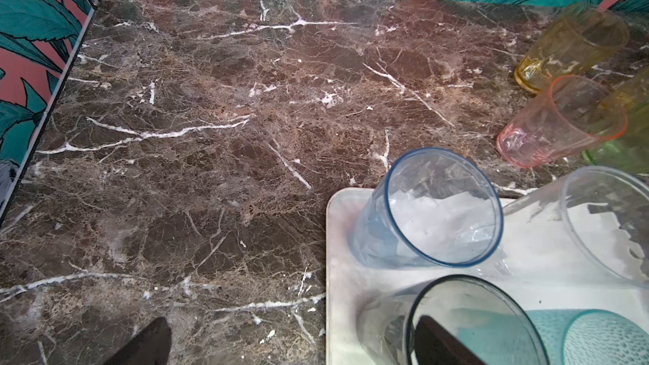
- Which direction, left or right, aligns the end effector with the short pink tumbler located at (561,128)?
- Right
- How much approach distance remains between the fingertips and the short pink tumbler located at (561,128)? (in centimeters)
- About 21.3 centimeters
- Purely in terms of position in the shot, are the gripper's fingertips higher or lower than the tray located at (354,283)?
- Lower
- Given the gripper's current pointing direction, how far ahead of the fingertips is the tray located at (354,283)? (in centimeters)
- About 14.7 centimeters
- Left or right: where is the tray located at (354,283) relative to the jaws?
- Right
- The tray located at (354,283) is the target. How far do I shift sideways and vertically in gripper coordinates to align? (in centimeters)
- Right 7.7 centimeters and down 13.3 centimeters
